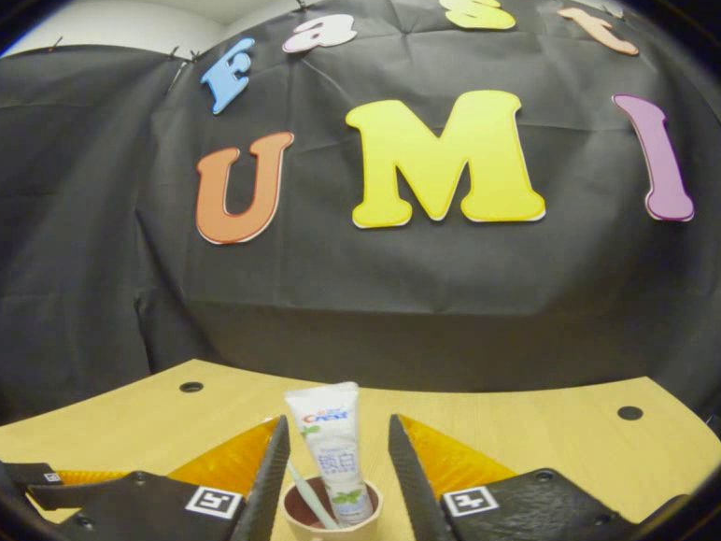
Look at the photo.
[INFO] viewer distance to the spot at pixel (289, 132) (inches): 24
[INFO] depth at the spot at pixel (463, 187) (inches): 19
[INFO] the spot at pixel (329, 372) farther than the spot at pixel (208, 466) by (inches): 19
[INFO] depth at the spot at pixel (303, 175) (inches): 23
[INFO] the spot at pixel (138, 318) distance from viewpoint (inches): 28
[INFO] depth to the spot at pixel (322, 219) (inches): 22
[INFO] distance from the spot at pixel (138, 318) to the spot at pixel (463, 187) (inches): 36
